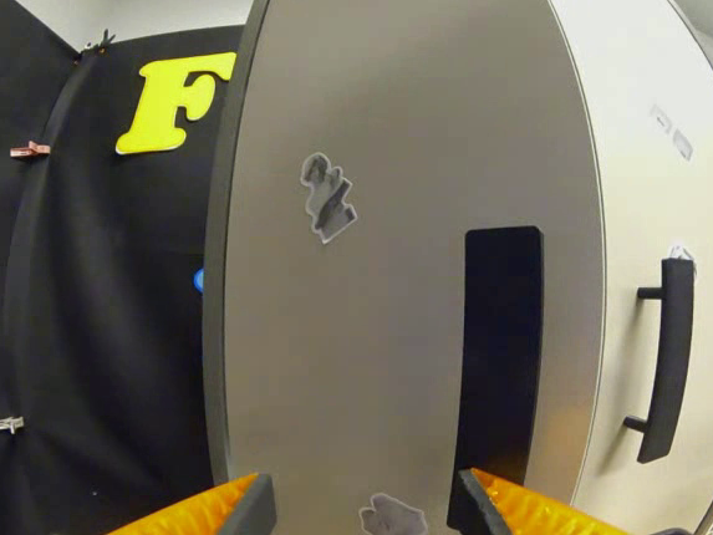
<question>Now find how far point x=136, y=444 is from point x=169, y=190. In cm, please.</question>
<answer>That's roughly 67.3 cm.</answer>
<question>Point x=132, y=111 — depth in cm?</question>
<answer>Maybe 81.9 cm.</answer>
<question>Point x=169, y=190 — depth in cm?</question>
<answer>About 81.8 cm from the camera.</answer>
